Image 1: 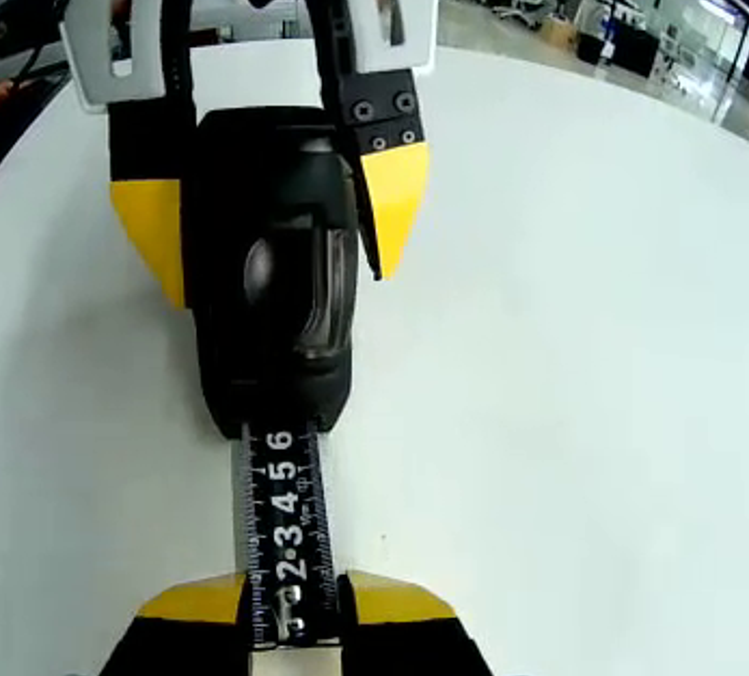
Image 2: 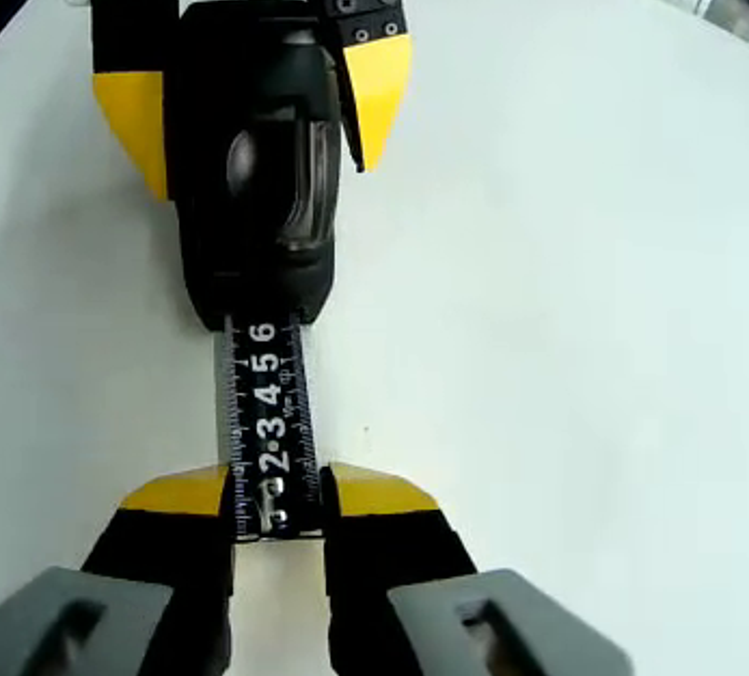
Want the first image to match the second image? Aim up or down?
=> Down.
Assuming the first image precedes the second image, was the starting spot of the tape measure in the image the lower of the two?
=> Yes.
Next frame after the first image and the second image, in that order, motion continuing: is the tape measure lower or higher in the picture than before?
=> Higher.
